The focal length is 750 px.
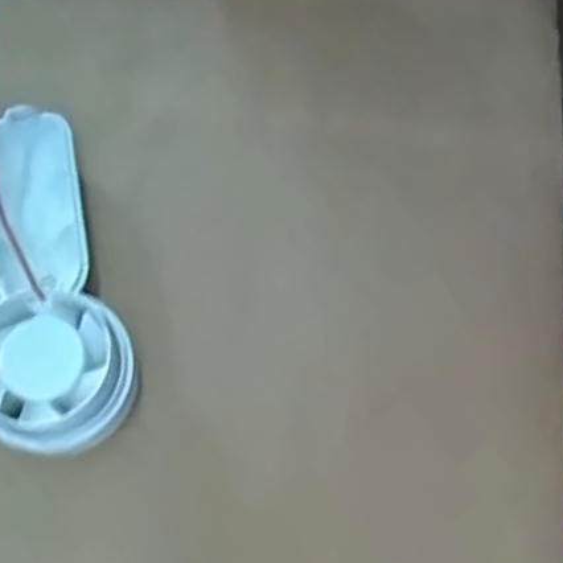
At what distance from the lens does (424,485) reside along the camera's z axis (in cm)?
23.1

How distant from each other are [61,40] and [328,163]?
0.110 meters

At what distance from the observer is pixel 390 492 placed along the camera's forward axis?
0.231 m

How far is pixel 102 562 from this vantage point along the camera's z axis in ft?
0.729

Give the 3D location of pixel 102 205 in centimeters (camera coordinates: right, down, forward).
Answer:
(-6.1, -2.6, 25.6)

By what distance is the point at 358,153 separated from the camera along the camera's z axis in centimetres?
26.5

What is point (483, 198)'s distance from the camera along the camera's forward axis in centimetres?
25.8

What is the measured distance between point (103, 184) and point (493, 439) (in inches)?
6.08

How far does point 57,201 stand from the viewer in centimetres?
25.0

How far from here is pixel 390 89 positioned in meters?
0.274

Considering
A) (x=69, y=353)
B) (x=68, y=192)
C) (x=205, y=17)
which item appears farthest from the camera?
(x=205, y=17)

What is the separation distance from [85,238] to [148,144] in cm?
4.3

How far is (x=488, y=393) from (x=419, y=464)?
1.21 inches

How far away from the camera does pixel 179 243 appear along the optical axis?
10.16 inches

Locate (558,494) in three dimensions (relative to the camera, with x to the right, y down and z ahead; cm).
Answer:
(8.4, 6.5, 22.6)

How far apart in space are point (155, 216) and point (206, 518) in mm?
103

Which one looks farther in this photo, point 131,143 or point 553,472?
point 131,143

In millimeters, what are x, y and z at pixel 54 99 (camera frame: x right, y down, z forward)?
(-81, -64, 267)

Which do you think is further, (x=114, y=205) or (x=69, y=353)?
(x=114, y=205)

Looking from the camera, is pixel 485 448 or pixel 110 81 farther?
pixel 110 81

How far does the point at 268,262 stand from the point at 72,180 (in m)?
0.072

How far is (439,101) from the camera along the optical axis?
0.271 meters

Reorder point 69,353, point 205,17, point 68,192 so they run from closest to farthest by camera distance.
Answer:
point 69,353 < point 68,192 < point 205,17
